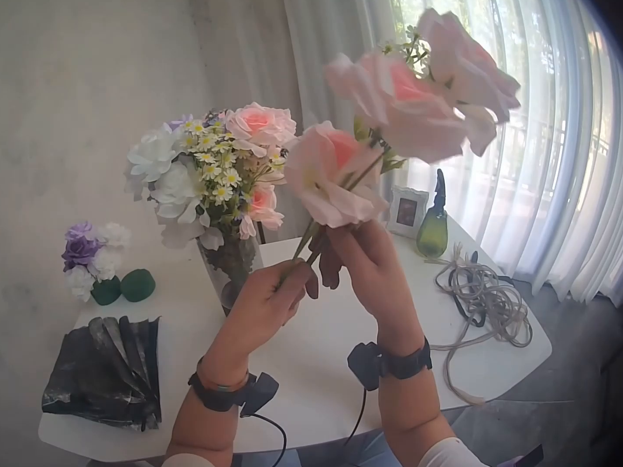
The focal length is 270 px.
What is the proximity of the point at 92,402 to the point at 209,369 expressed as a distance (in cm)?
30.4

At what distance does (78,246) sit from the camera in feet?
1.419

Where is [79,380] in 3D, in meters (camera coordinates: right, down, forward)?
(-0.422, 0.286, 0.306)

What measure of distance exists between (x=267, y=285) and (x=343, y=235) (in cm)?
8.7

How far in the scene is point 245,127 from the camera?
11.25 inches

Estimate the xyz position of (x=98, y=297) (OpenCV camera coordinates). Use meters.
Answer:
(-0.562, 0.172, 0.537)

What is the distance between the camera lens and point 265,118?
30.0 centimetres

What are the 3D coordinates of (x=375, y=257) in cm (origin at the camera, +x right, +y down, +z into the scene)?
(5.8, 2.0, 23.4)

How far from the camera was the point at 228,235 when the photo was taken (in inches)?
14.60

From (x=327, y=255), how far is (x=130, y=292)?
0.589 metres

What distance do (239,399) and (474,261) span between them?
0.621m

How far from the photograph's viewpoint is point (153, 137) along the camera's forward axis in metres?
0.246

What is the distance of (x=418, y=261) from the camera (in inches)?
24.87

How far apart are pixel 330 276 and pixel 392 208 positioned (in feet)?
1.715

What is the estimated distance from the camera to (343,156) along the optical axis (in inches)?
6.68

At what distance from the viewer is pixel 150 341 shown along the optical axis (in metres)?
0.452

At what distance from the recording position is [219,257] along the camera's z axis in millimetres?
387
